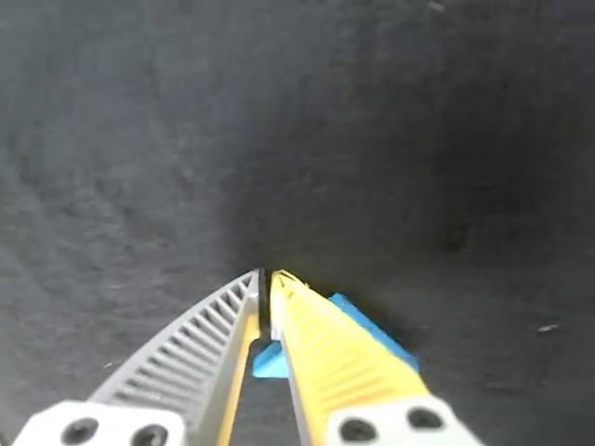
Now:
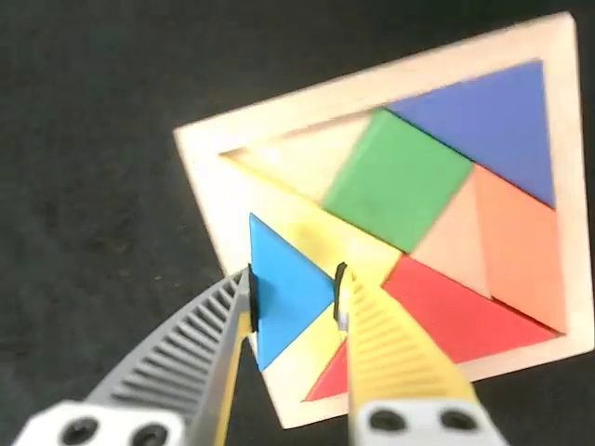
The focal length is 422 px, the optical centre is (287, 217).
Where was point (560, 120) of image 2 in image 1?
out of view
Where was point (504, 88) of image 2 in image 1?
out of view
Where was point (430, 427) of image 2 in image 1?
on the gripper
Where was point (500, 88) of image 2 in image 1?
out of view
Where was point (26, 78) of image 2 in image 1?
out of view
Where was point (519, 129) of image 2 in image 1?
out of view
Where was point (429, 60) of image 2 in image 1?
out of view
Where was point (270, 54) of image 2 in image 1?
out of view
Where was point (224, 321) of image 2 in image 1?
on the gripper
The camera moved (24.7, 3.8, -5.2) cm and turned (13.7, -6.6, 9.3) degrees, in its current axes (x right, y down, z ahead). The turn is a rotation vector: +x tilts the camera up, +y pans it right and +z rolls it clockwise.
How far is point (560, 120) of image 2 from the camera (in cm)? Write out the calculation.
In image 1: out of view, so can't triangulate
Depth ≈ 13.4 cm
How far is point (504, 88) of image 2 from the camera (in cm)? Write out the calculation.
In image 1: out of view, so can't triangulate
Depth ≈ 12.9 cm
